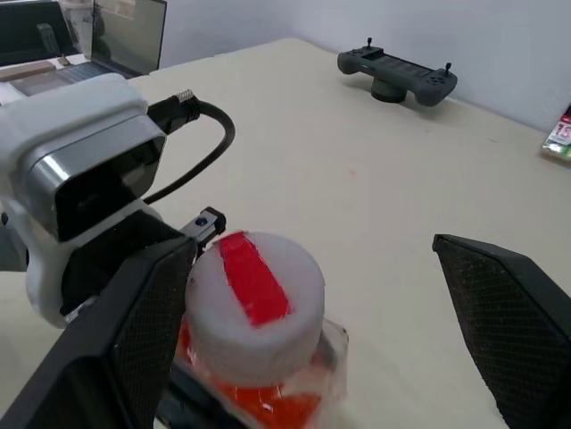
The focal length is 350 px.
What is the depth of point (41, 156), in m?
0.093
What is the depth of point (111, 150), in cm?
10.2
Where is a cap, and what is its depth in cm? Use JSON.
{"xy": [253, 305], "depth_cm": 9.7}
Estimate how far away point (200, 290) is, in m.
0.101
